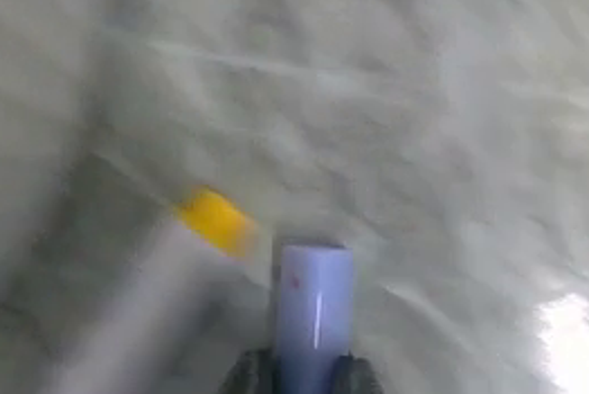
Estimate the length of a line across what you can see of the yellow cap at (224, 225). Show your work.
Physical span ≈ 1.2 cm
Edges: (189, 200), (245, 241)
Apparent span = √((245 - 189)² + (241 - 200)²) = 69 px
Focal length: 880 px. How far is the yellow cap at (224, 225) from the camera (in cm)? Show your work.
Distance from the camera = focal length · physical span / apparent span = 880 · 1.2 / 69 = 15.3 cm
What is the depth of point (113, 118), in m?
0.149
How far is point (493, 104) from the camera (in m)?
0.154
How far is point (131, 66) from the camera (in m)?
0.148
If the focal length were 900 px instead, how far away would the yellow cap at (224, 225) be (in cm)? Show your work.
Distance from the camera = focal length · physical span / apparent span = 900 · 1.2 / 69 = 15.7 cm
